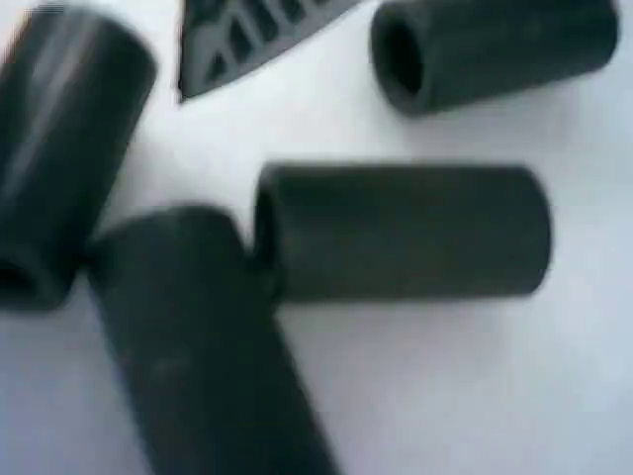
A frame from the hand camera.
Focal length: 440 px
What distance is the spot at column 245, row 191 from the camera at, in metres?
0.146 meters
Tell me how far into the scene the spot at column 564, row 223 sits, measured from the camera. [metres]
0.150 meters
the camera and the spot at column 229, row 139 less than 0.3 meters apart? (Y/N)
Y
Estimate depth: the spot at column 440, row 133. [metres]
0.140 meters
The spot at column 315, row 63 — depth, in metres?
0.133 meters
The spot at column 467, row 116 — depth, in metres?
0.138 meters
I'd like the distance from the camera to the spot at column 419, row 134. [metres]
0.140 meters
